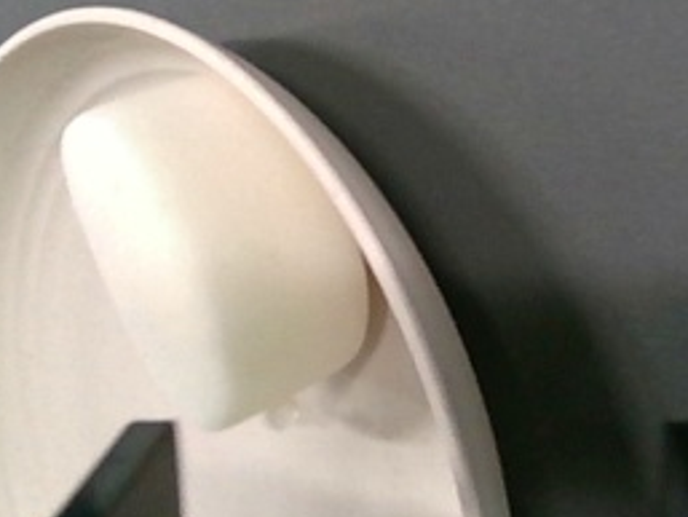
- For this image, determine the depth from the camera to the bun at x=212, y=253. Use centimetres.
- About 18.0cm.
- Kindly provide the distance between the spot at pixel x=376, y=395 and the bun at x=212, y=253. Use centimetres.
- About 4.7cm.
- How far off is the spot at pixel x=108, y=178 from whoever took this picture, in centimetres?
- About 18.7cm.
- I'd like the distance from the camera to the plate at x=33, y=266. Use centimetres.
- About 28.5cm.
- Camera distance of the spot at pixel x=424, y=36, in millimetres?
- About 186mm.
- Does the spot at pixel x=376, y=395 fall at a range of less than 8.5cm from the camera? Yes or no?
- No.
